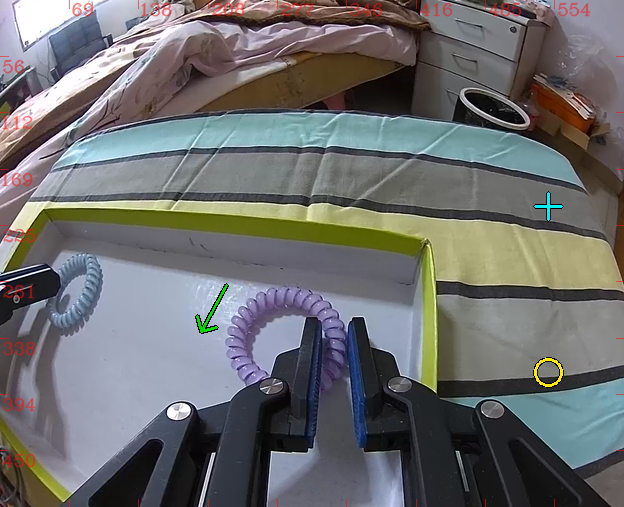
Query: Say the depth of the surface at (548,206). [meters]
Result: 0.164 m
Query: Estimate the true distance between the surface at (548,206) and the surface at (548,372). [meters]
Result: 0.123 m
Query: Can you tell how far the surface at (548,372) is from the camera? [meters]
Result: 0.105 m
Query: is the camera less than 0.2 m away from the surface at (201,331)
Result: Yes
